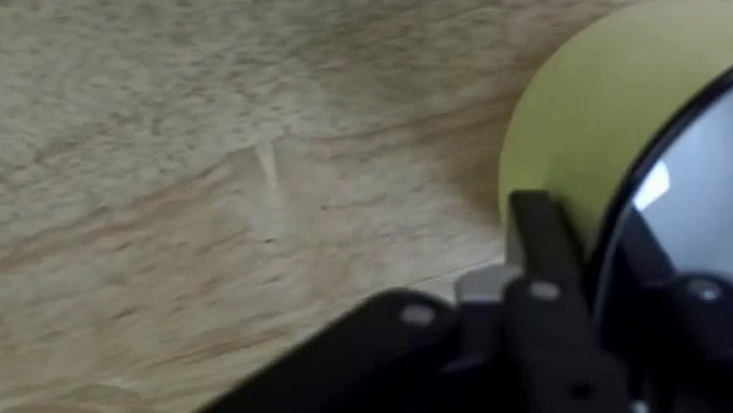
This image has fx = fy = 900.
sensor-to-point at (612, 217) distance: 14.6 cm.
true distance the point at (112, 212) to the point at (291, 318): 5.6 cm.
the point at (133, 296) ↔ the point at (612, 217) distance: 14.4 cm.
